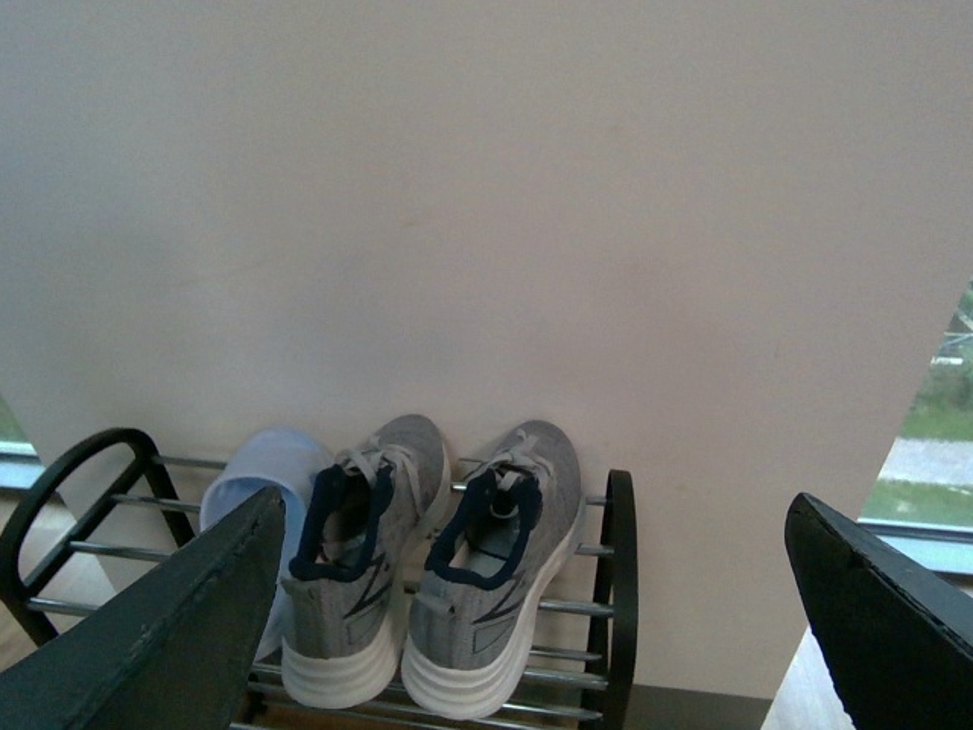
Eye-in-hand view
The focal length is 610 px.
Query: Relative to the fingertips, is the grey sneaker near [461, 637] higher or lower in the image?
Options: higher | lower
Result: lower
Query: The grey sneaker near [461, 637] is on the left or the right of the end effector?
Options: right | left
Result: left
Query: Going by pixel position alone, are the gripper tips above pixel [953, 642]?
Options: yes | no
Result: yes
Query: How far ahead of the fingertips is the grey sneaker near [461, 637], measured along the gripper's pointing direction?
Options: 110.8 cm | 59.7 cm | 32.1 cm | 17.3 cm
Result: 17.3 cm
